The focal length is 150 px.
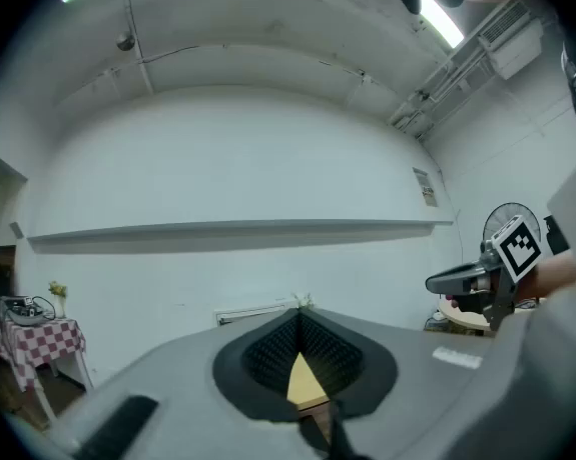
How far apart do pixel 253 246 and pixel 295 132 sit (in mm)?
1038

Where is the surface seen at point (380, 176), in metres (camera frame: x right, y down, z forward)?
(0.903, -0.540, 1.313)

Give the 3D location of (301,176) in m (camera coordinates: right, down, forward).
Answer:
(0.095, -0.399, 1.089)

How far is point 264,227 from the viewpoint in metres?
1.093

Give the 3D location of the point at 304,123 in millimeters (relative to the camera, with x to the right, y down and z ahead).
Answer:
(145, -1019, 1276)

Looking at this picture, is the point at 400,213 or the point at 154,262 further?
the point at 400,213

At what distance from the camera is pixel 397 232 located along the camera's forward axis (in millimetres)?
1378

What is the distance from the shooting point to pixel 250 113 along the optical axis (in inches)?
46.48

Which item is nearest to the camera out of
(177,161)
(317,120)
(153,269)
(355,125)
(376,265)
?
(153,269)

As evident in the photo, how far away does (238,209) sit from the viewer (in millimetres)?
921

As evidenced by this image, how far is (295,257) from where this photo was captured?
42.62 inches

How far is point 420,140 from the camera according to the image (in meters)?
1.890

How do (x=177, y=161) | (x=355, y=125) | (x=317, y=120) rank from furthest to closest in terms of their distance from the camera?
(x=355, y=125) > (x=317, y=120) > (x=177, y=161)

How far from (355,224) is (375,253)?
0.337 meters

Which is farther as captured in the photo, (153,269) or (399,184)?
(399,184)

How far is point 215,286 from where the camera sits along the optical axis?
91.3 cm

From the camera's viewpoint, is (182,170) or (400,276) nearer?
(182,170)

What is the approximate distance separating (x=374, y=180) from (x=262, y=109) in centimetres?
124.9

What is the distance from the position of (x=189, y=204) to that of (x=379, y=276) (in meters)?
1.586

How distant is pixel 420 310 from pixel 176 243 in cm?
239.4

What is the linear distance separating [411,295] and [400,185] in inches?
46.56

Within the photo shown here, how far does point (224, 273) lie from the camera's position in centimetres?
95.0

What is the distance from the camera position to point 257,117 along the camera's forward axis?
3.876 feet
